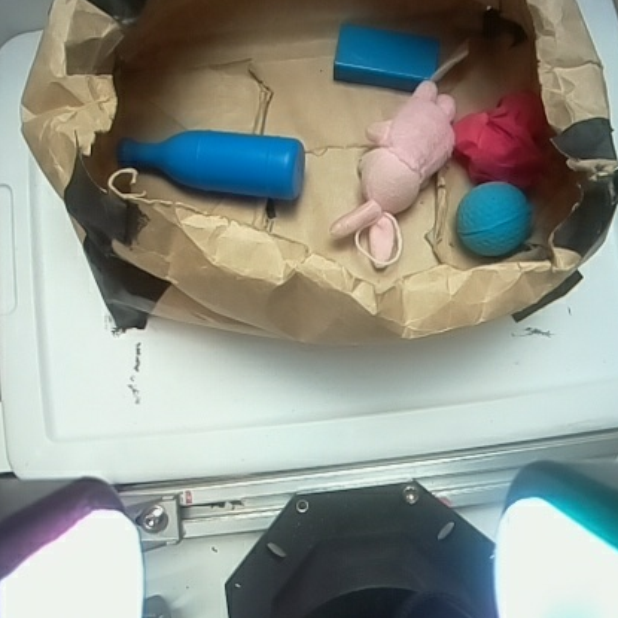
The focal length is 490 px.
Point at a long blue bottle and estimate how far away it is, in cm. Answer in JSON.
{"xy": [213, 163], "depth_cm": 26.9}
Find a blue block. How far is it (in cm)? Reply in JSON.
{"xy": [389, 54], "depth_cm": 29.0}
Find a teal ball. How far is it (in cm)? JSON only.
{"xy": [493, 218], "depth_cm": 25.6}
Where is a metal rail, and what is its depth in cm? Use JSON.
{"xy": [447, 483], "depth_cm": 27.6}
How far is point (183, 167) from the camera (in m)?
0.274
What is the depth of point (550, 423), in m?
0.276
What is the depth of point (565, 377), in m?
0.278
